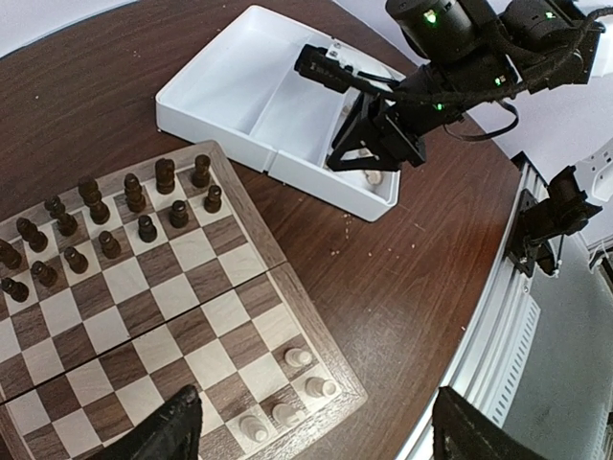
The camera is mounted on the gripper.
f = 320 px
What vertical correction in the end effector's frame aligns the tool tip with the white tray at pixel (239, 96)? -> Move 9.7 cm up.
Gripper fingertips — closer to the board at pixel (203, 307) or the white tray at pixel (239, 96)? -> The board is the nearer one.
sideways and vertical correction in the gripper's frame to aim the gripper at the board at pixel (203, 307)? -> Move the gripper 8.9 cm left and 5.9 cm down.
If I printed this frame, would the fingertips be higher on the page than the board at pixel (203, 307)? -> No.
